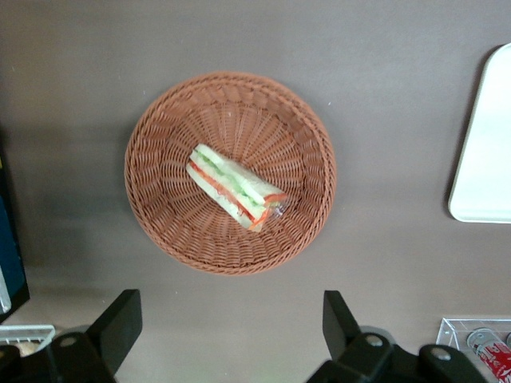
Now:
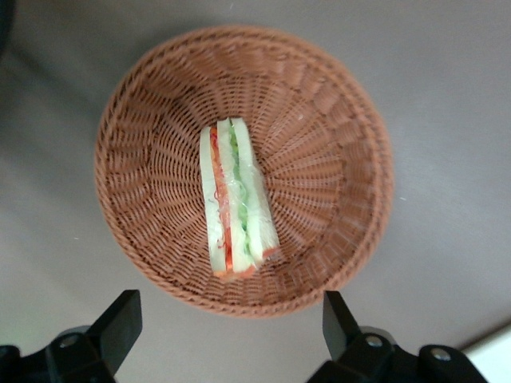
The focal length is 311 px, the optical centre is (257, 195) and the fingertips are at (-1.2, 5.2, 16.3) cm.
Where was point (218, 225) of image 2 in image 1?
[231, 205]
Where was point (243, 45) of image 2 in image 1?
[166, 107]
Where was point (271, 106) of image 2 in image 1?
[209, 122]
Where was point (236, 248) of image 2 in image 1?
[249, 208]
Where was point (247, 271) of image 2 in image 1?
[263, 214]
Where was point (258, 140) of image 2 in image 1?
[219, 146]
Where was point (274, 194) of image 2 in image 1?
[254, 167]
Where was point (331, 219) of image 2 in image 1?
[300, 152]
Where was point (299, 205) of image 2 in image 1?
[273, 161]
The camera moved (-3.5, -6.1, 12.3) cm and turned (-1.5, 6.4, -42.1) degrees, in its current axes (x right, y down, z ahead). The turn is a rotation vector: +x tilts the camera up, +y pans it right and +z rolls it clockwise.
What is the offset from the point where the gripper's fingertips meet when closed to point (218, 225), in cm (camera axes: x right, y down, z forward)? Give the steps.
Match in image 1: (231, 205)
Lens distortion: small
With the camera's turn undone = (231, 205) rotated by (1.5, -6.4, 42.1) degrees = (201, 165)
Disparity in y = 165 − 225 = -60 px
Pixels from centre = 165 − 195 = -30 px
Depth = (focal length × move down − pixels from centre × move ahead) / disparity = (311 × (-6.1) − (-30) × 12.3) / (-60) = (-1897.1 − (-369)) / (-60) = -1528.1 / (-60) = 25.5 cm
Right of the camera = (x − centre x) × depth / focal length = (218 − 257) × 25.5 / 311 = -3.2 cm
Down from the camera = (y − centre y) × depth / focal length = (225 − 195) × 25.5 / 311 = 2.5 cm
From the fingertips = (right, down, depth) − fingertips = (-3.2, 2.5, 25.5) − (-1.2, 5.2, 16.3) = (-2.0, -2.7, 9.2) cm
Is that point where the fingertips would close? no
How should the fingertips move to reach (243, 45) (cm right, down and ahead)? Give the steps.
Match in image 1: (166, 107)
Lens distortion: small
With the camera's turn undone = (166, 107) rotated by (1.5, -6.4, 42.1) degrees = (219, 44)
Disparity in x = 219 − 243 = -24 px
Pixels from centre = 219 − 257 = -38 px
Depth = (focal length × move right − pixels from centre × move ahead) / disparity = (311 × (-3.5) − (-38) × 12.3) / (-24) = (-1088.5 − (-467.4)) / (-24) = -621.1 / (-24) = 25.9 cm
Right of the camera ≈ -1.2 cm
Down from the camera ≈ -12.7 cm
From the fingertips = (right, down, depth) − fingertips = (-1.2, -12.7, 25.9) − (-1.2, 5.2, 16.3) = (0.0, -17.9, 9.6) cm
Is that point where the fingertips would close? no
